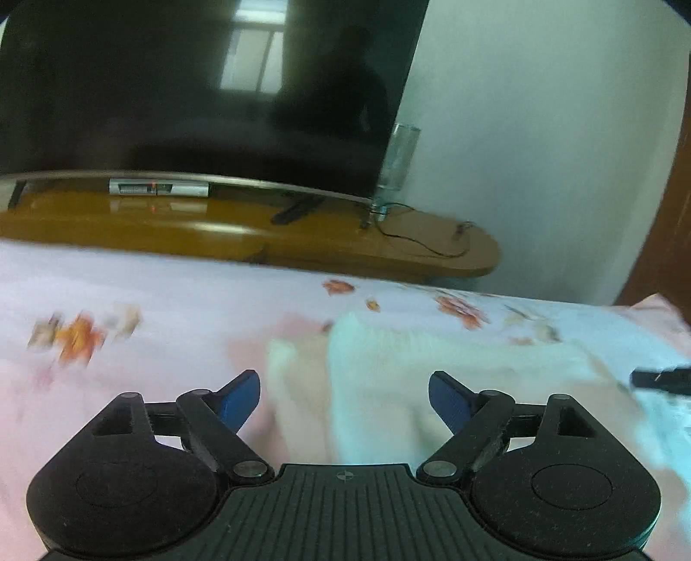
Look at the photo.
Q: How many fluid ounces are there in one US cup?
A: Eight fluid ounces
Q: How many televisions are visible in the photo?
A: One television
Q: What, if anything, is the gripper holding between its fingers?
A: The gripper is not holding anything between its fingers.
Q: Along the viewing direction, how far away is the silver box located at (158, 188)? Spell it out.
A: six hundred fifty-eight millimetres
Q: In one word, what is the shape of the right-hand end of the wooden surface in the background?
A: Rounded
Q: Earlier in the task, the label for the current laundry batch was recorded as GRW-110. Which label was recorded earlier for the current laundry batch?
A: GRW-110
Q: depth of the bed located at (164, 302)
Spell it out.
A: two hundred fifty-four millimetres
